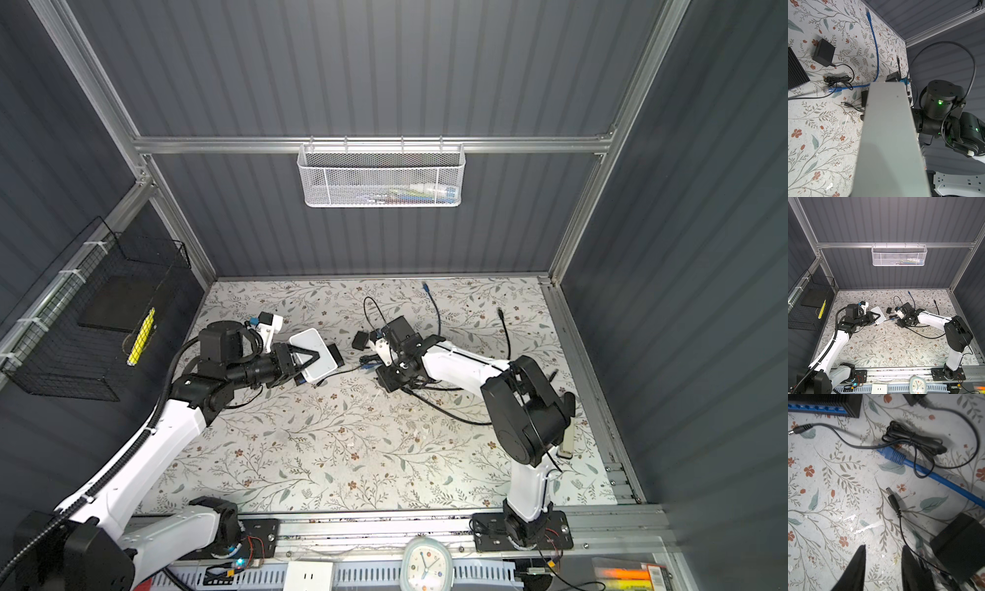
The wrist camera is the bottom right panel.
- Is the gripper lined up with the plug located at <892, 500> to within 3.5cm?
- yes
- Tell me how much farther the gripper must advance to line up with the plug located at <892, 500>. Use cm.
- about 5.1cm
